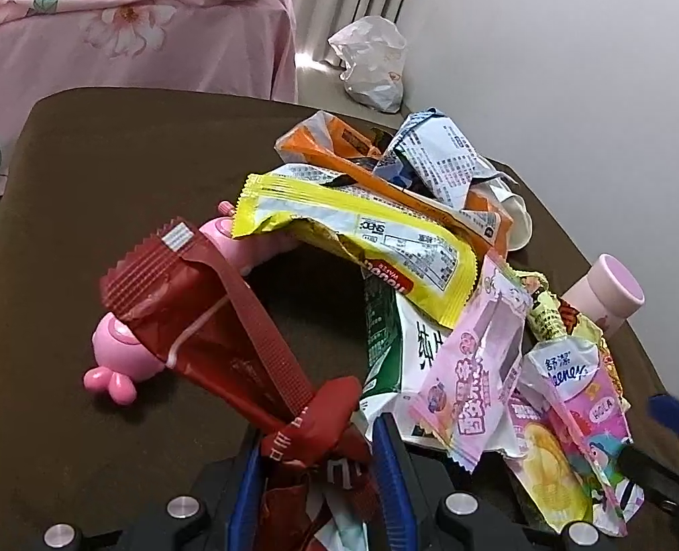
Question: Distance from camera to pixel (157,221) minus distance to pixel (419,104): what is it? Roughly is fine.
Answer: -144 cm.

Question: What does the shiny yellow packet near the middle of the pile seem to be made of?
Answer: It seems to be made of thin plastic film.

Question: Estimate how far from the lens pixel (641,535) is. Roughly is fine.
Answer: 17 cm.

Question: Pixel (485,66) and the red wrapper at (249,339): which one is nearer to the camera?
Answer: The red wrapper at (249,339).

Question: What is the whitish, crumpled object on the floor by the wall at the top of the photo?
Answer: It looks like a plastic bag.

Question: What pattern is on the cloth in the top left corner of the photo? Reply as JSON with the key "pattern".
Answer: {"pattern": "floral"}

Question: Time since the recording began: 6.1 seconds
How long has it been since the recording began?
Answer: 6.1 seconds

